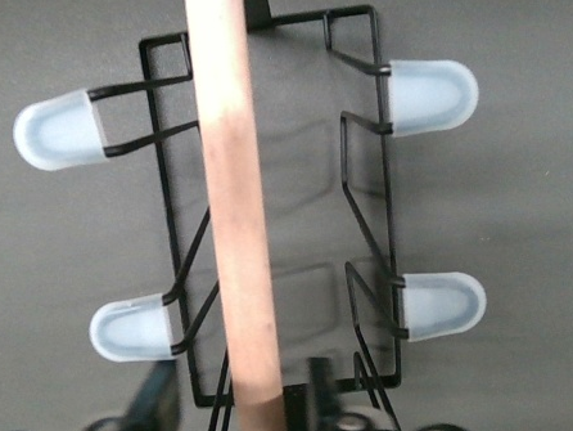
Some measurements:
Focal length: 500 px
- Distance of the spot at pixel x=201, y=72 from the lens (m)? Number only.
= 0.133
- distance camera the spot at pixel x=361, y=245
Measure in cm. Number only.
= 30.2
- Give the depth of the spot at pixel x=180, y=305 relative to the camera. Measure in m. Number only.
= 0.308
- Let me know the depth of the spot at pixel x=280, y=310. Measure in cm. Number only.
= 31.0
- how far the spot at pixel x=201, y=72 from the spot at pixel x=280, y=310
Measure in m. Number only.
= 0.203
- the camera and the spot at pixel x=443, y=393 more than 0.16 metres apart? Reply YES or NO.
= YES.
